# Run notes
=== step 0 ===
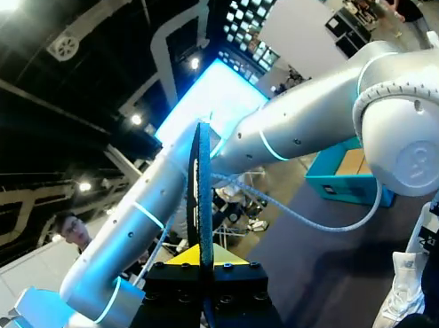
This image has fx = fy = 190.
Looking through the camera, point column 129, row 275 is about 1.0m away.
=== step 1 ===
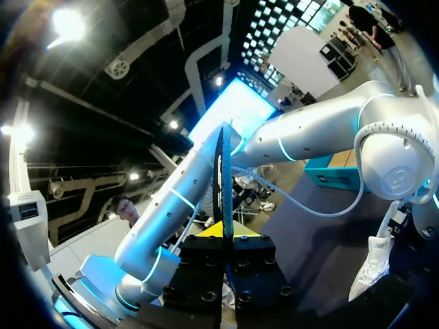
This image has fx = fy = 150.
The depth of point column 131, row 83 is 3.2m.
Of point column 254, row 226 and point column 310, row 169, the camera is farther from point column 254, row 226.
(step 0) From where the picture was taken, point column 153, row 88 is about 5.8m away.
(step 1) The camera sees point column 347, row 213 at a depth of 0.4m.
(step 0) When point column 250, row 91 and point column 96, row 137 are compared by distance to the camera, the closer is point column 250, row 91.
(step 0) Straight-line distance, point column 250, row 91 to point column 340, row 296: 1.7m.
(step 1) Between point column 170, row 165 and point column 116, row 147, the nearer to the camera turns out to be point column 116, row 147.
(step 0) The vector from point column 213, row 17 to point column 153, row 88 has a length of 3.4m.
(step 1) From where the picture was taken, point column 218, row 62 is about 5.1m away.
